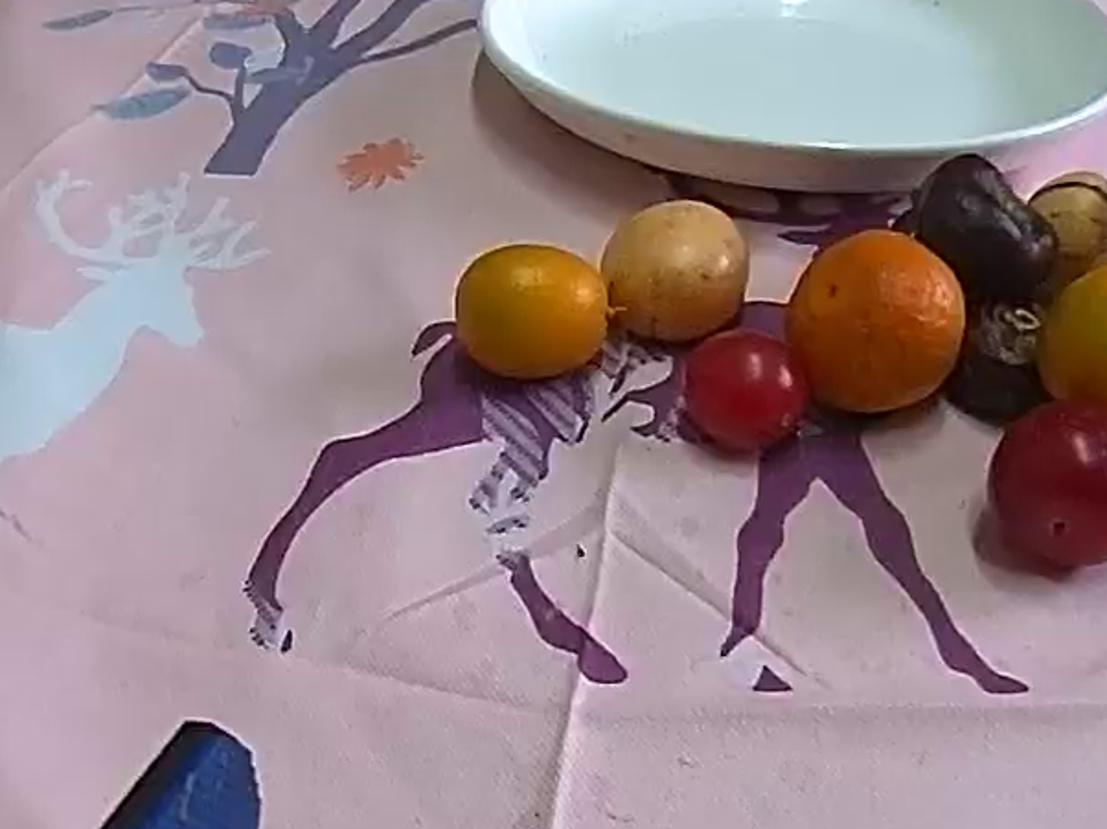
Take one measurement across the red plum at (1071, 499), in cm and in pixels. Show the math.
Actual size ≈ 4.0 cm
Edge pixels: (1071, 401), (1071, 576)
Size in pixels = 576 - 401 = 175 px
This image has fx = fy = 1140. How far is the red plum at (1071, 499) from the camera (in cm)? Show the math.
Distance from the camera = focal length · actual size / size in pixels = 1140 · 4.0 / 175 = 26.1 cm
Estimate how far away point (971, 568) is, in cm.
26.0
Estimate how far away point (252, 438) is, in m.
0.28
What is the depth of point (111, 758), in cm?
20.6
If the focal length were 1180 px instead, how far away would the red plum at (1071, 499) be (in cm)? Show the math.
Distance from the camera = focal length · actual size / size in pixels = 1180 · 4.0 / 175 = 27.0 cm
